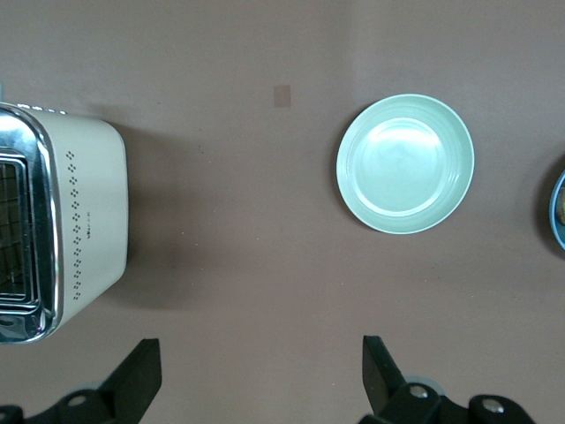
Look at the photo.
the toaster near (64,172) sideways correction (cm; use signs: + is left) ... +21.4
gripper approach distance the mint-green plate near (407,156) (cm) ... 34.9
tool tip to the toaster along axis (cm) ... 18.7
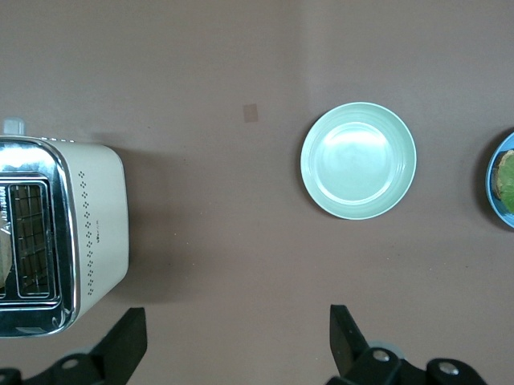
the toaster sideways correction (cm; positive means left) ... +22.1
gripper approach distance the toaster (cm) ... 20.4
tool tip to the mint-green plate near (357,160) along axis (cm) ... 38.8
